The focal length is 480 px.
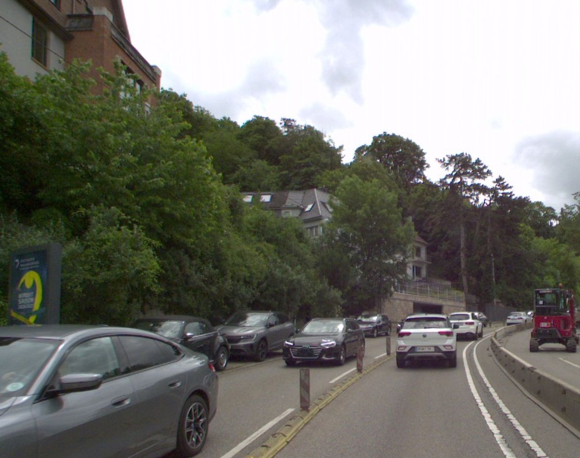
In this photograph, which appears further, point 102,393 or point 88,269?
point 88,269

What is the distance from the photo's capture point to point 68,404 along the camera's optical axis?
3859mm

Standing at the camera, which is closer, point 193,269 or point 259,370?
point 259,370

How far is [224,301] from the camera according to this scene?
2092 centimetres

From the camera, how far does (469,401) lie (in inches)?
298

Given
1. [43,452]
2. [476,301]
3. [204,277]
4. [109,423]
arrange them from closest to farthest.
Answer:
[43,452]
[109,423]
[204,277]
[476,301]

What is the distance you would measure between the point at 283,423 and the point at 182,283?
1189 cm

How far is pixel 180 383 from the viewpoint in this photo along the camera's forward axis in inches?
208

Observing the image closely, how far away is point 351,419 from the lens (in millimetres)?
7032

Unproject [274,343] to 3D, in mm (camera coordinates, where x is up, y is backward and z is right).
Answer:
(-3869, -16898, -487)

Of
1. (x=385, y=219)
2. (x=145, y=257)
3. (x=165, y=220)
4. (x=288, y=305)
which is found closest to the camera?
(x=145, y=257)

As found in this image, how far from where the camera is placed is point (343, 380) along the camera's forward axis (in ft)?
34.8

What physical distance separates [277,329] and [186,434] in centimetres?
1196

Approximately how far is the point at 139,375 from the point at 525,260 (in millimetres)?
66830

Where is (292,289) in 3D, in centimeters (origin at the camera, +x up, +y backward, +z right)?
(-302, -2491, 26)

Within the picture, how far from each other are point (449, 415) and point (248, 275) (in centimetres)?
1526

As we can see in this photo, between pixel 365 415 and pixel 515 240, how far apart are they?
60.8 meters

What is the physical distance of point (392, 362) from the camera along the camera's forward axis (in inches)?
590

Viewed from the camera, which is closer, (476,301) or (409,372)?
(409,372)

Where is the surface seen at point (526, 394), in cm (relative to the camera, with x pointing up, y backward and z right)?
(-294, -790, 433)

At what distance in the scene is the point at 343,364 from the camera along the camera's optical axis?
14.7m

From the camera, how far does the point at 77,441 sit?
380 cm

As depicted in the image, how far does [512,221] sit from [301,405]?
5962 centimetres
